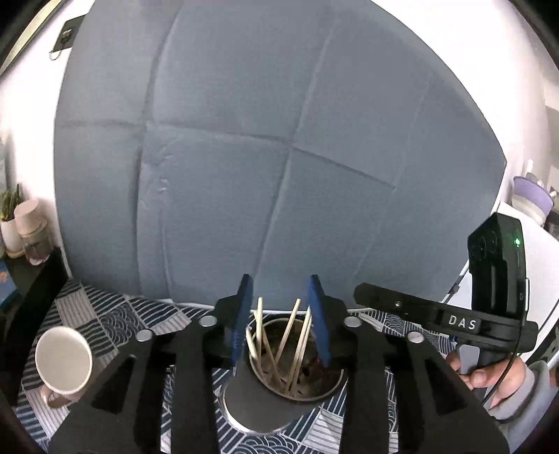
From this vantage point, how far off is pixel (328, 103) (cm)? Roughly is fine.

~25 cm.

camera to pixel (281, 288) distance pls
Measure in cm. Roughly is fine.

~39 cm.

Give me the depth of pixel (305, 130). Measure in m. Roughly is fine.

~0.26 m.

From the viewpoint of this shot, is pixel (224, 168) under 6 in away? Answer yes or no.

No.

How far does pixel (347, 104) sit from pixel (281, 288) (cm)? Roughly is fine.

~33 cm.

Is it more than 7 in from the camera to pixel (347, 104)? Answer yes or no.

Yes.

